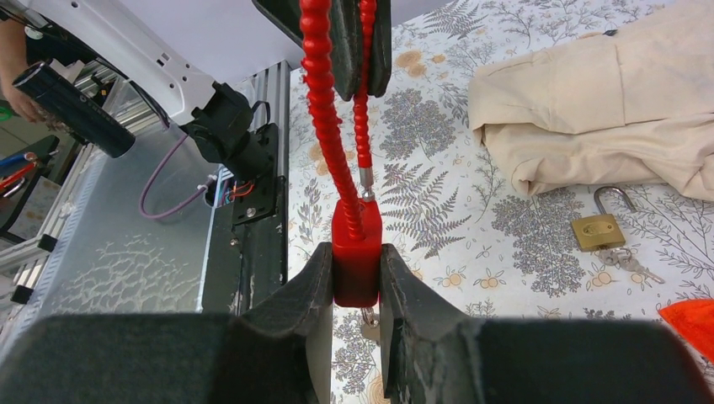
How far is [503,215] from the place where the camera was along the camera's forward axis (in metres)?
0.395

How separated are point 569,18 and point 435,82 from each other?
0.687 feet

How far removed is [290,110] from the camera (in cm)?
67.4

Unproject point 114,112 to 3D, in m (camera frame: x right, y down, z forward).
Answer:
(-0.654, -0.250, 0.960)

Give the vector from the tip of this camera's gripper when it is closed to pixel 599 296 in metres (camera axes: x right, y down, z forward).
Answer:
(0.212, 0.062, 0.169)

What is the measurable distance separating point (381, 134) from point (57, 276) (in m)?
0.622

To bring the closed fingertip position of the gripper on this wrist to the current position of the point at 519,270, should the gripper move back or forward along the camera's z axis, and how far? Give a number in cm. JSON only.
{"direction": "forward", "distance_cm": 20.7}

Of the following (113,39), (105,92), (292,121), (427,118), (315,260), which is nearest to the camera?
(315,260)

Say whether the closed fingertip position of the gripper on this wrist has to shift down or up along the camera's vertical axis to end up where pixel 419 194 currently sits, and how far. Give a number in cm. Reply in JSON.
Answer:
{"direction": "up", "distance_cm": 3.2}

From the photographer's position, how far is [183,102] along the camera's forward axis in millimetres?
440

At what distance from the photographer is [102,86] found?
1111mm

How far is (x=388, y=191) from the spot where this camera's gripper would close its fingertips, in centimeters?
32.7

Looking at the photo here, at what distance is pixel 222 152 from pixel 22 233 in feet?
2.532

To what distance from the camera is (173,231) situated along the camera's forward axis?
58.6cm

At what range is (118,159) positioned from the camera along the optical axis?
802 millimetres

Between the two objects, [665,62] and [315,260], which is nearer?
[315,260]

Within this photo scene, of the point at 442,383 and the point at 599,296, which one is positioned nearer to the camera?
the point at 442,383

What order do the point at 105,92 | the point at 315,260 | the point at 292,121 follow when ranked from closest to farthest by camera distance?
the point at 315,260
the point at 292,121
the point at 105,92

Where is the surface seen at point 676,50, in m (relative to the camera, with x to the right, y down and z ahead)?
(0.317, -0.157, 0.361)

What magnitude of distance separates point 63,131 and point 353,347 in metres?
1.224

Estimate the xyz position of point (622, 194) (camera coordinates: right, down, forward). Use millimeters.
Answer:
(259, -11, 356)

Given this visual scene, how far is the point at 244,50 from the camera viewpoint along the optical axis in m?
0.742

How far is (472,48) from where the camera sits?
56.7 centimetres

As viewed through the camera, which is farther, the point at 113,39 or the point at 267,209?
the point at 267,209

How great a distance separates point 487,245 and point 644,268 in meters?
0.135

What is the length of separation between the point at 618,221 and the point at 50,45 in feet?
4.825

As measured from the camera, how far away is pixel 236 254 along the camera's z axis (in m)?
0.503
